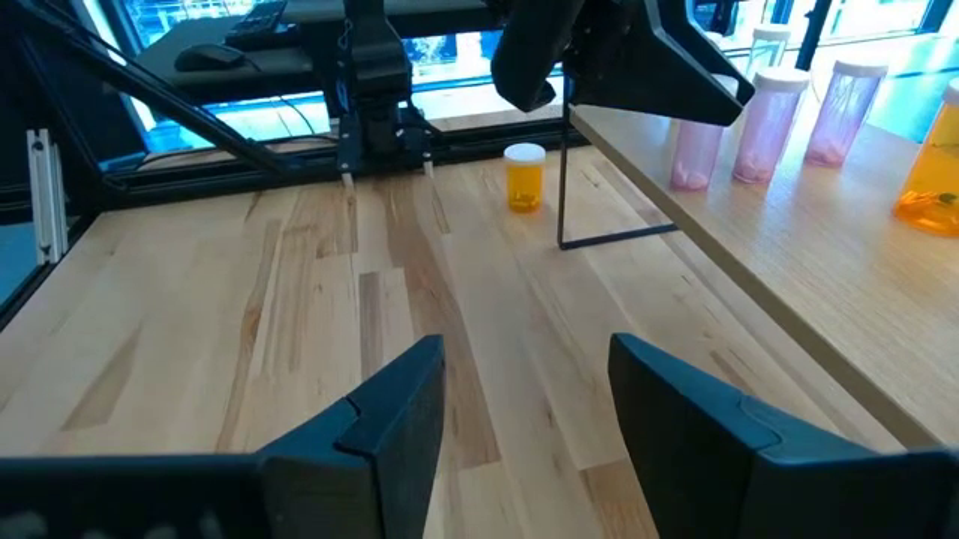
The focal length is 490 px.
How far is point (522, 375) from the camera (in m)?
0.365
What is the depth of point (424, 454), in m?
0.082
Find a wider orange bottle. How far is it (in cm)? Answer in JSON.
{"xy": [926, 204], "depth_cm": 24.4}
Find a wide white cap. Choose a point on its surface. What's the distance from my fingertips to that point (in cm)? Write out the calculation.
Where the fingertips would meet: at (536, 353), depth ≈ 10.9 cm
Wide white cap: at (525, 154), depth ≈ 52.6 cm
Forward = object depth − fingertip depth = 52.6 − 10.9 = 41.7 cm
Right of the fingertips ≈ 2.8 cm
Down from the fingertips ≈ -14.4 cm
Straight-line distance = √(forward² + right² + down²) = √(41.7² + 2.8² + (-14.4)²) = 44.2 cm
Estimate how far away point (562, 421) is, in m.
0.332
